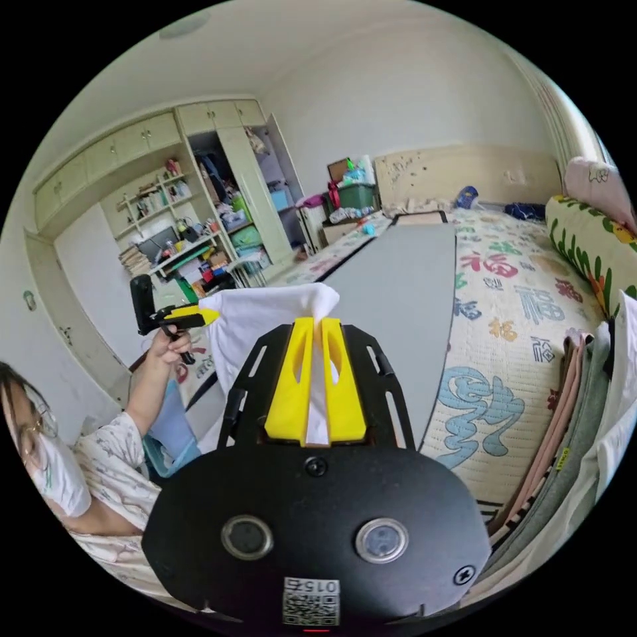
Depth of point (279, 170) from the viewer? A rough figure will do. Write numbers in words.
three hundred two centimetres
Estimate the distance between the camera and point (393, 179). A rough figure will do. Write numbers in words.
two hundred five centimetres
Order point (456, 367) and point (458, 245) by distance to the camera: which is closest?
point (456, 367)
Say whether point (357, 235) sits closer to the lens than point (174, 301) does. Yes or no?
yes
Let me know the depth of point (231, 172). A rough figure will do. Write numbers in words.
two hundred forty-nine centimetres
need distance point (393, 179) to point (458, 245)
A rough figure will do. Write numbers in words.
two hundred centimetres
